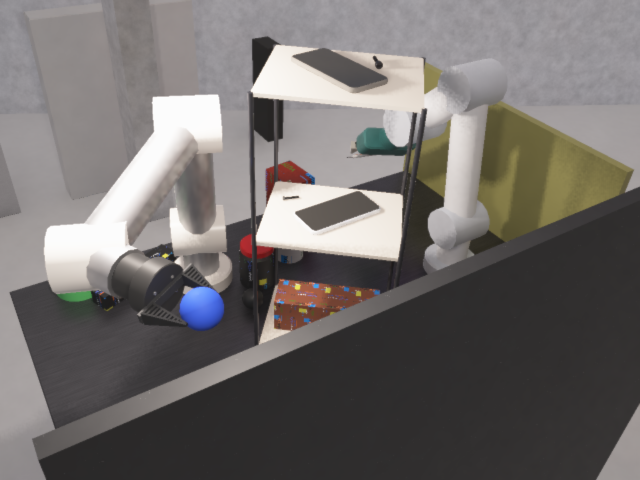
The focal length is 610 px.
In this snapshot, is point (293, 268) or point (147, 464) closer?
point (147, 464)

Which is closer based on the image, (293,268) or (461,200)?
(461,200)

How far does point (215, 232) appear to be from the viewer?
1178 millimetres

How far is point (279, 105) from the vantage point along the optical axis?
3.406 meters

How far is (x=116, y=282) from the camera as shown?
805 millimetres

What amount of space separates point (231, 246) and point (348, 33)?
8.481 ft

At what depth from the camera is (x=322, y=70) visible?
874 millimetres

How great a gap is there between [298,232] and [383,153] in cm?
46.4

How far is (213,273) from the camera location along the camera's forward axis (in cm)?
125.6

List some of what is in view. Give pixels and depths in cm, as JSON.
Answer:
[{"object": "jar", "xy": [262, 264], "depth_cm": 122.4}, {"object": "ball", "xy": [202, 308], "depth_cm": 75.6}]

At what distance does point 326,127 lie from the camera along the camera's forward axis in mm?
3690

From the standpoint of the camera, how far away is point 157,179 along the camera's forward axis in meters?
0.911

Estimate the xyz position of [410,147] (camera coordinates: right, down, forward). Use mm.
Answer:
(157, -160, 1047)

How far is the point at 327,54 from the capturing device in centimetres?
92.7

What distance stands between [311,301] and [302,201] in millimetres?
195

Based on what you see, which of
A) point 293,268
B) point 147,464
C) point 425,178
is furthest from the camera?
point 425,178

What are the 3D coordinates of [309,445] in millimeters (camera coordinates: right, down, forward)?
(-11, 208, 614)

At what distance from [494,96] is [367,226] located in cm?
35.7
